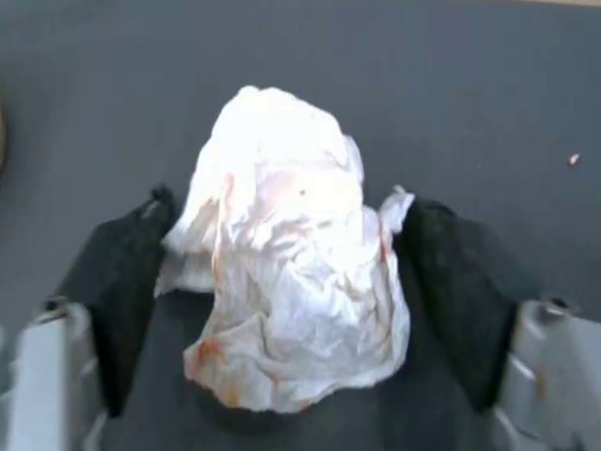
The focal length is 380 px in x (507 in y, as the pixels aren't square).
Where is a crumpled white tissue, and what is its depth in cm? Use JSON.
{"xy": [292, 264], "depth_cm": 8.7}
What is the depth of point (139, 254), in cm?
9.3
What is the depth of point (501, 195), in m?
0.13
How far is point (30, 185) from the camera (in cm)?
12.2
